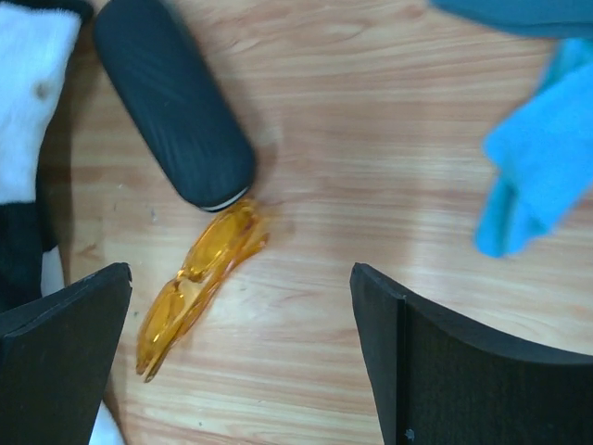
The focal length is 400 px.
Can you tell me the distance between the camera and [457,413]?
7.5cm

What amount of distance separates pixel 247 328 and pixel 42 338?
213 millimetres

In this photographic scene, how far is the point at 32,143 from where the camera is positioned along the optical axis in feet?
0.83

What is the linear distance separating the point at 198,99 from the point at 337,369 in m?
0.20

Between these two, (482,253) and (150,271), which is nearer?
(482,253)

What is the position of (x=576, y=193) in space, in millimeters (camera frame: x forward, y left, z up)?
(225, -147, 15)

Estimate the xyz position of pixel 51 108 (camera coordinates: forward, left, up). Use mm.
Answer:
(250, 165, 77)

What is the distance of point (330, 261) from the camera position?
27.2 centimetres

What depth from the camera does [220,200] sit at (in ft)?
0.84

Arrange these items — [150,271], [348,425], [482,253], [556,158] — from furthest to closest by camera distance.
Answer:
[150,271], [348,425], [482,253], [556,158]

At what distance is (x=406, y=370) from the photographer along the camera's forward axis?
9.9cm

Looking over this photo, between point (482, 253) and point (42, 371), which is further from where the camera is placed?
point (482, 253)

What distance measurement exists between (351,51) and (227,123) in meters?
0.09

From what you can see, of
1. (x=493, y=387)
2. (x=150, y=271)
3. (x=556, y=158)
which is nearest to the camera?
(x=493, y=387)

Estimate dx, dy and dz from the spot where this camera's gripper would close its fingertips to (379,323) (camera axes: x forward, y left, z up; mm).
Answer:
(-29, -45, -11)

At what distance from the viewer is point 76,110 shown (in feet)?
0.99

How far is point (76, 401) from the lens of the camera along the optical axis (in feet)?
0.33

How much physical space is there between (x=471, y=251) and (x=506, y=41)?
12.4 centimetres

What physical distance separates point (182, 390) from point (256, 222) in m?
0.15

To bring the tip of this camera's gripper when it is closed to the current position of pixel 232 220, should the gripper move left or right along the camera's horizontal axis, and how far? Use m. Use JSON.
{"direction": "left", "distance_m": 0.022}

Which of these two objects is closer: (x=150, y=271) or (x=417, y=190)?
(x=417, y=190)

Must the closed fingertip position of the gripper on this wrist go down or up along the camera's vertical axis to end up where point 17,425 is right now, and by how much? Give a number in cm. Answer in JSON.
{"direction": "down", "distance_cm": 2.2}

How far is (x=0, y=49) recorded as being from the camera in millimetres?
228

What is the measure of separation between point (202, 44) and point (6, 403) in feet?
0.86

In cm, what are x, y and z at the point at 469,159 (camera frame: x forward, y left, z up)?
(25.0, -10.3, 3.8)

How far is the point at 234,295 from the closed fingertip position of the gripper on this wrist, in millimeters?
147

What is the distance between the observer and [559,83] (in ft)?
0.74
